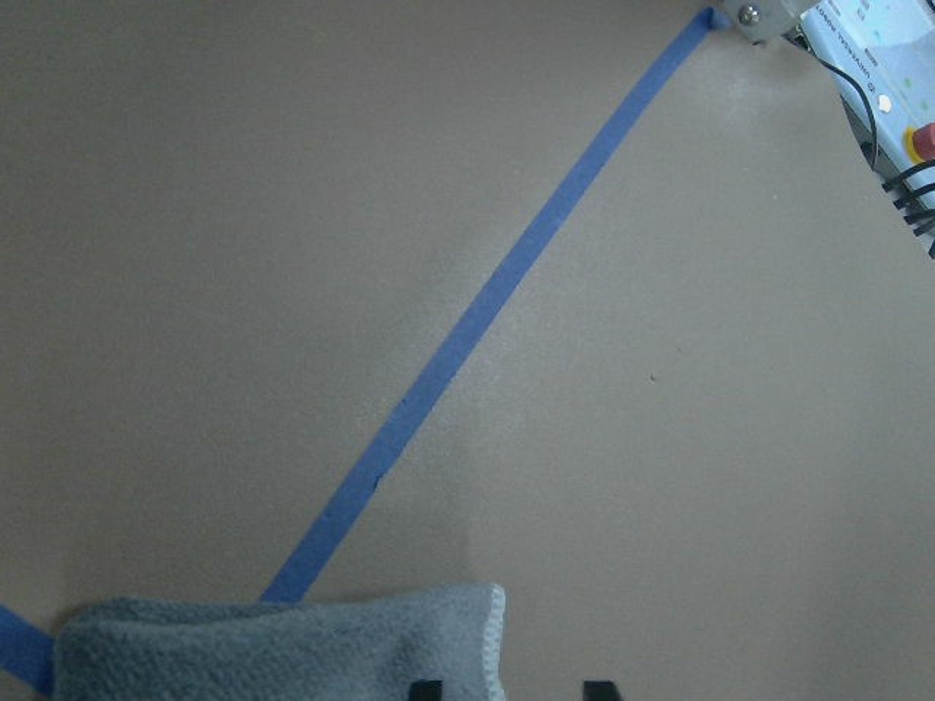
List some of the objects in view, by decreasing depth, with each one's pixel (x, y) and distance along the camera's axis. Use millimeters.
red emergency stop button: [919, 142]; 531 mm
gray cloth: [119, 649]; 163 mm

